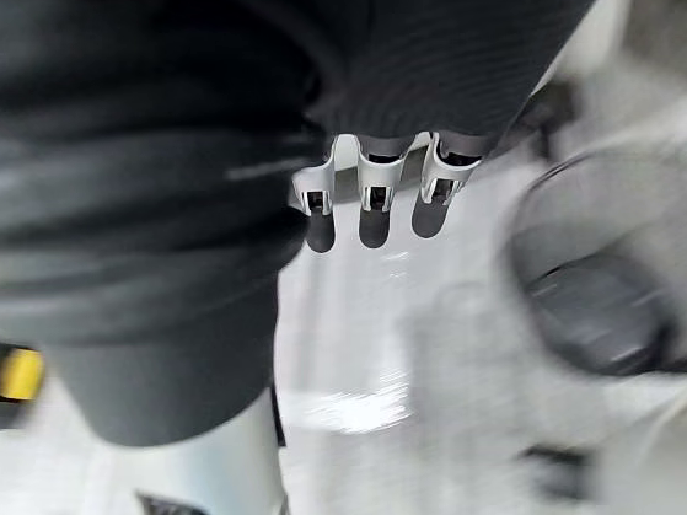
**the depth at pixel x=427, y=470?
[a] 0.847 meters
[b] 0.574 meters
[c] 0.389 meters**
b

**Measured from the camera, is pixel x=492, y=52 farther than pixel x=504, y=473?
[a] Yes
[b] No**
b

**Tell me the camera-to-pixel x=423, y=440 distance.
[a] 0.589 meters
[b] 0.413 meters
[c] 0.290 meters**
a

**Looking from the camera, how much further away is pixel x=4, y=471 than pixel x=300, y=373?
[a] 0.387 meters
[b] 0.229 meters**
b

